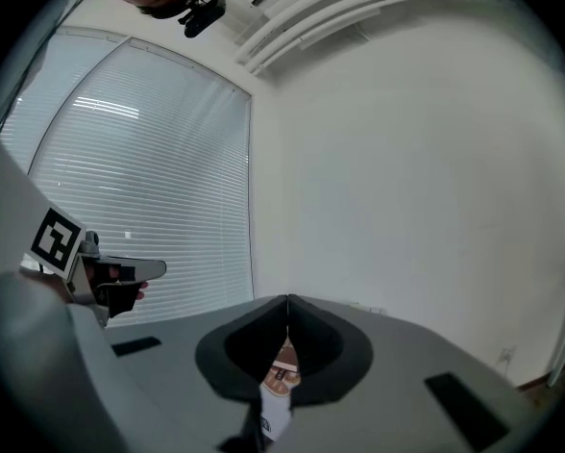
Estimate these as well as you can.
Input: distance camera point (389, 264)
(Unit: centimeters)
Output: It's 57.1 cm away.
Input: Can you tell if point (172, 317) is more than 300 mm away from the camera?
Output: yes
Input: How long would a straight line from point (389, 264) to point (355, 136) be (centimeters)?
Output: About 71.8 cm, straight-line.
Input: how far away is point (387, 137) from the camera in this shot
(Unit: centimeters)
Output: It's about 57.6 cm away.
